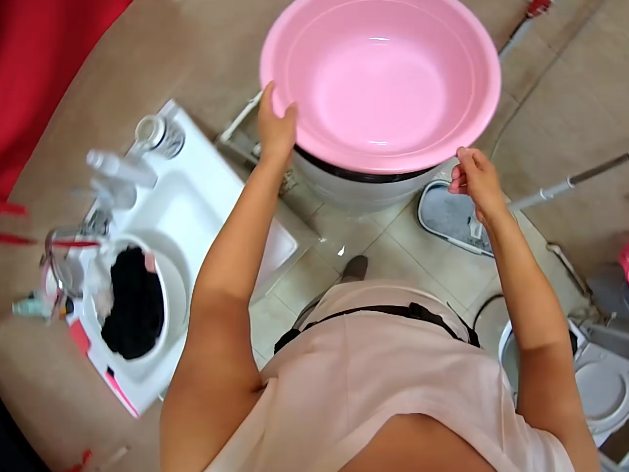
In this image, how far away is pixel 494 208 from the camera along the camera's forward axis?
0.377 meters

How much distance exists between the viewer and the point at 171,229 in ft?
2.619

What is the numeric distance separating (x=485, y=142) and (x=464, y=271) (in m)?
0.617

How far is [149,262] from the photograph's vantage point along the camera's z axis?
25.25 inches

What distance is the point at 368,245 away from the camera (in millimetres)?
1381

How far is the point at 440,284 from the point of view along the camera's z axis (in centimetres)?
135.0

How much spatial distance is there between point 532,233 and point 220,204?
155.1 centimetres

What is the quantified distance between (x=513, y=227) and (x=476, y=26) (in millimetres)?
418

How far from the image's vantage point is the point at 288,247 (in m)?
0.632

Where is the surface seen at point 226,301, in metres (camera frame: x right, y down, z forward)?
(-0.112, 0.082, 0.358)

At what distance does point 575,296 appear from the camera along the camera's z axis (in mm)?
1218

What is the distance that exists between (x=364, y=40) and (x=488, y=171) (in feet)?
1.274

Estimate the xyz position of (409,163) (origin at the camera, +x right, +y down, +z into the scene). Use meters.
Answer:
(0.159, -0.122, 0.475)

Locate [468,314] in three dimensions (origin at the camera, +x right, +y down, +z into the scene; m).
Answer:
(0.766, 0.415, 1.335)

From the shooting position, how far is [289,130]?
45.9cm

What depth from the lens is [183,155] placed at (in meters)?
0.675
